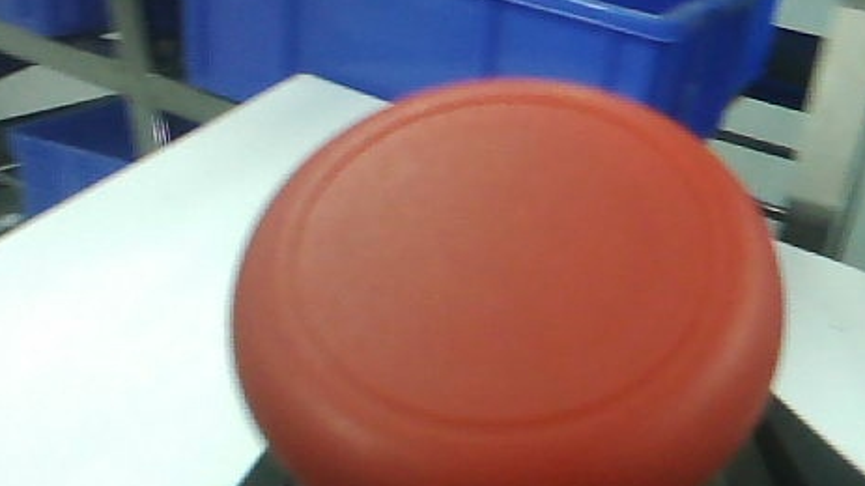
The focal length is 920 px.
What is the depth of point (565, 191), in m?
0.081
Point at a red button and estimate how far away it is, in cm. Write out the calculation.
Pixel: (510, 303)
Opposite edges: (236, 347), (778, 287)
Size in pixels = √((778 - 236)² + (347 - 287)²) = 545 px
Actual size ≈ 4.3 cm
Depth = focal length · actual size / size in pixels = 920 · 4.3 / 545 = 7.3 cm
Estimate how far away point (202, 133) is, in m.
0.692
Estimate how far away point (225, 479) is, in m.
0.427
